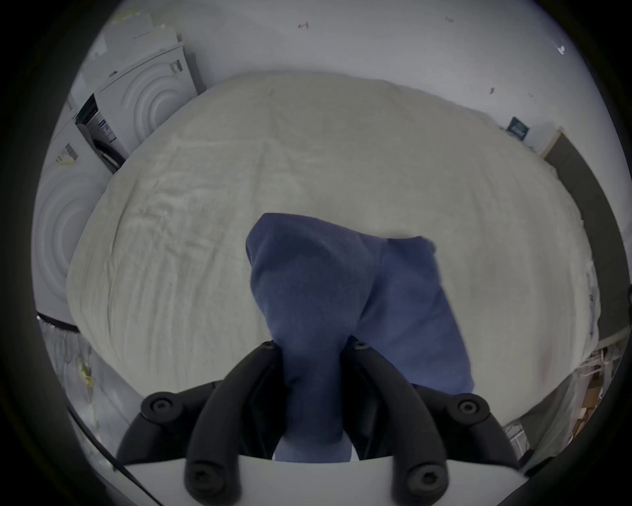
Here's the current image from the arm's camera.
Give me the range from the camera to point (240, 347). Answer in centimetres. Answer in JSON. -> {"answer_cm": 17.2}
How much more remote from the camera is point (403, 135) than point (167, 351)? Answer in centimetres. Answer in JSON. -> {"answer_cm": 14.6}
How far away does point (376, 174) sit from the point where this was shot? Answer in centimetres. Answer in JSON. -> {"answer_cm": 26.1}
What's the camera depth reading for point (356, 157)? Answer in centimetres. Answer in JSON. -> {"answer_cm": 27.7}
